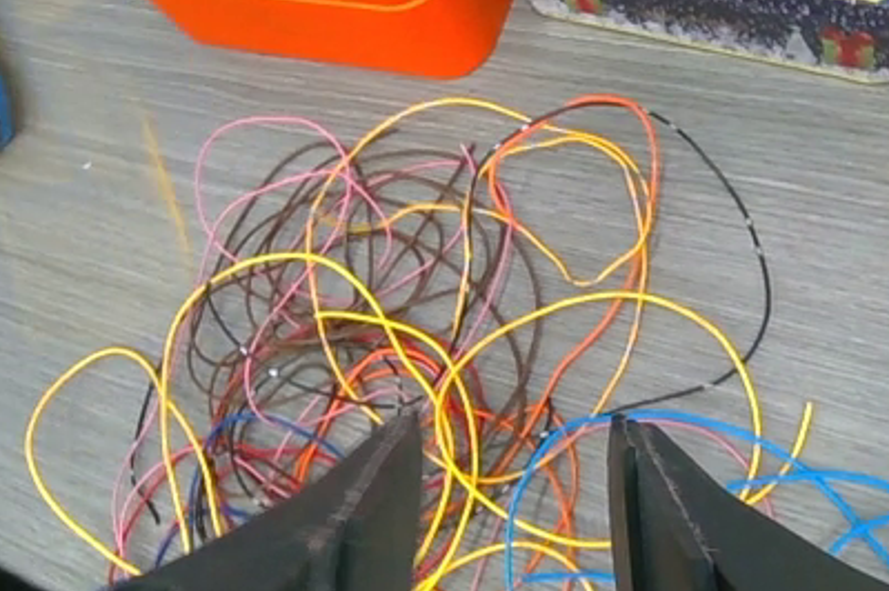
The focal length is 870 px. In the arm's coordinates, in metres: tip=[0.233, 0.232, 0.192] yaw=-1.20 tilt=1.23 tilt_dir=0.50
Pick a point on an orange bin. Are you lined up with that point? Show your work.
Orange bin: at (434, 25)
Going straight down, the gripper lands at: (684, 548)
Error right in the image ≈ -0.086 m
Error up in the image ≈ 0.208 m
Image right, in the arm's axes = (cos(yaw), sin(yaw)) = (cos(-1.20), sin(-1.20)) = (0.362, -0.932)
Image up, in the arm's axes = (-sin(yaw), cos(yaw)) = (0.932, 0.362)
Move = error right * image right + error up * image up = -0.086 * (0.362, -0.932) + 0.208 * (0.932, 0.362) = (0.163, 0.155) m
Target = tip + move = (0.233, 0.232) + (0.163, 0.155) = (0.396, 0.387) m
Distance to move = sqrt(0.163^2 + 0.155^2) = 0.225 m
Lined up (within 0.02 m)? 0.225 >= 0.02, so no
